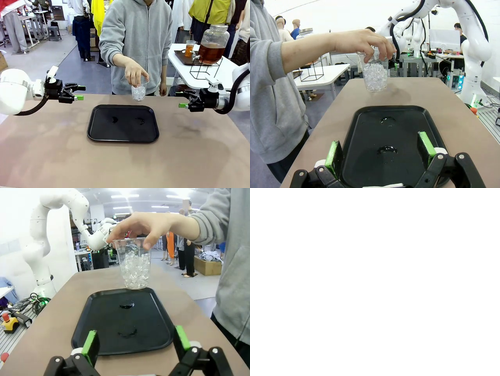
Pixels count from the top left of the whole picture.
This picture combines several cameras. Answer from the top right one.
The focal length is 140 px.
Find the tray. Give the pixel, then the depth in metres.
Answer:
[406,129], 0.422 metres

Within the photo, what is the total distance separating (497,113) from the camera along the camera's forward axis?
2.020 feet

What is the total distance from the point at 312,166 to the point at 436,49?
8.764 feet

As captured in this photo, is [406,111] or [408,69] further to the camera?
[408,69]

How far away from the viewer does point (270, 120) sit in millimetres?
346

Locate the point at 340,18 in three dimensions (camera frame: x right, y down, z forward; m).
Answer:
(-0.937, -2.102, 3.387)

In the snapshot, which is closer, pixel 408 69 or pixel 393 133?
pixel 393 133

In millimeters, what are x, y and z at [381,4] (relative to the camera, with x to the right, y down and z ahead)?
(162, -2379, 3162)

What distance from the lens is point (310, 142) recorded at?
0.384 m

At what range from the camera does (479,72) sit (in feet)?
2.095

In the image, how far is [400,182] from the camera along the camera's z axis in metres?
0.258

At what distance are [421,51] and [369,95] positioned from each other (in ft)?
6.284

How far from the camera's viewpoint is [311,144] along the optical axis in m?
0.376

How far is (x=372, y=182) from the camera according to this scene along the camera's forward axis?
0.264 metres

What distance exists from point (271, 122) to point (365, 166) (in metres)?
0.312

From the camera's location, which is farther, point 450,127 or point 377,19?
point 377,19

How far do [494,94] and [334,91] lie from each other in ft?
10.892

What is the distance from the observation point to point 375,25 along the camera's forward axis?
11.228 ft
